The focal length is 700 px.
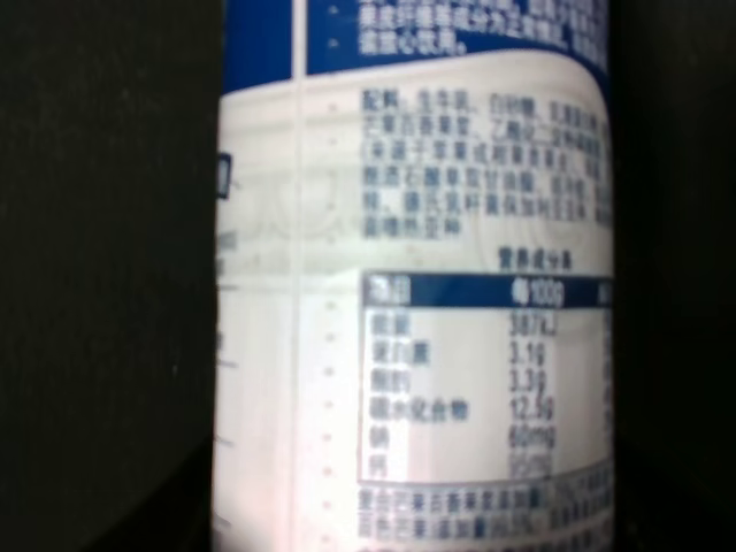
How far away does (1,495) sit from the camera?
152 mm
